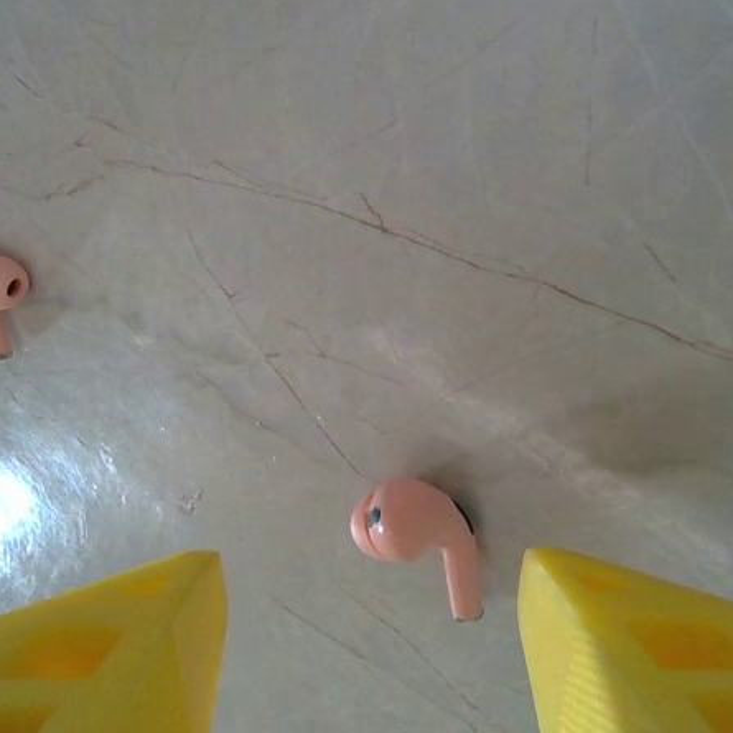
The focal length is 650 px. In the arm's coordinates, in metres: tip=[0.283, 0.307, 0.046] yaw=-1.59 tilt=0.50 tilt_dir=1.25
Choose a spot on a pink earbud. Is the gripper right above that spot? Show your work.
Pink earbud: pixel (409, 518)
Going straight down, the gripper lands at: (450, 479)
Error right in the image ≈ -0.004 m
Error up in the image ≈ -0.004 m
Image right, in the arm's axes = (cos(yaw), sin(yaw)) = (cos(-1.59), sin(-1.59)) = (-0.019, -1.000)
Image up, in the arm's axes = (-sin(yaw), cos(yaw)) = (1.000, -0.019)
Move = error right × image right + error up × image up = -0.004 × (-0.019, -1.000) + (-0.004) × (1.000, -0.019) = (-0.004, 0.004) m
Goal = tip + move = (0.283, 0.307) + (-0.004, 0.004) = (0.279, 0.311) m
Distance to move = √((-0.004)² + 0.004²) = 0.006 m
Lined up (within 0.02 m)? 0.006 < 0.02, so yes
